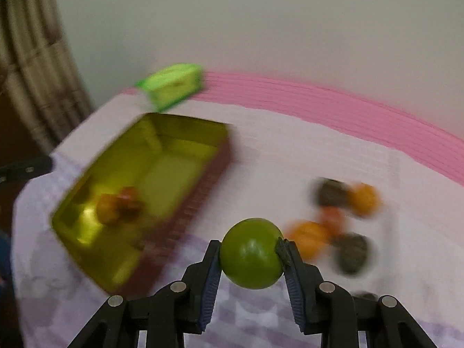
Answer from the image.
Which of the orange fruit near (x=364, y=199) and the green fruit near (x=249, y=260) is at the greater distance from the camera? Use a full sentence. Out of the orange fruit near (x=364, y=199) and the green fruit near (x=249, y=260), the one further from the camera is the orange fruit.
open gripper how much for the green fruit near (x=249, y=260)? No need to be exact. Use a full sentence. The real width of the green fruit near (x=249, y=260) is roughly 28 mm.
what's the real distance the green fruit near (x=249, y=260) to the orange fruit near (x=364, y=199)
No need to be exact. Use a full sentence. The orange fruit near (x=364, y=199) lies at a distance from the green fruit near (x=249, y=260) of about 162 mm.
